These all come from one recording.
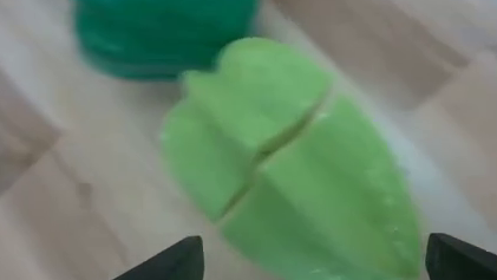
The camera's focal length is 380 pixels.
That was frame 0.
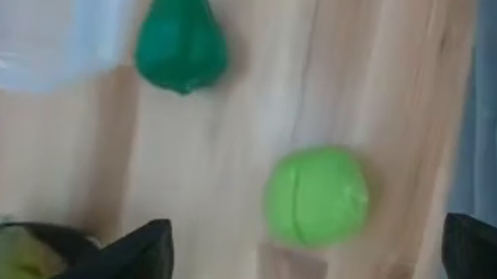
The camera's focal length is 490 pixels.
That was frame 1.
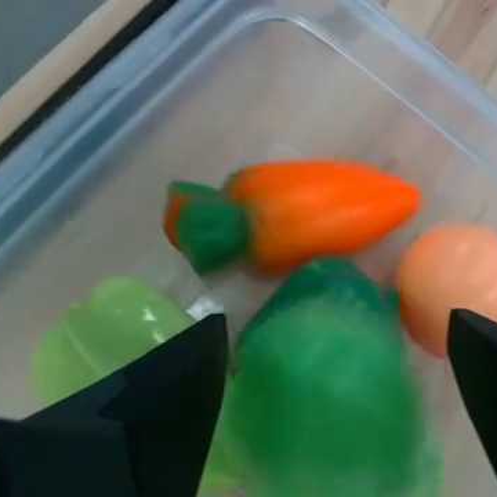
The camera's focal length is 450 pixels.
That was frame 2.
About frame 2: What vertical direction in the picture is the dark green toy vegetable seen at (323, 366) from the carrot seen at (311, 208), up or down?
down
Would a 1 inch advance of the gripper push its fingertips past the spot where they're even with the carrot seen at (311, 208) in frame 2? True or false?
False
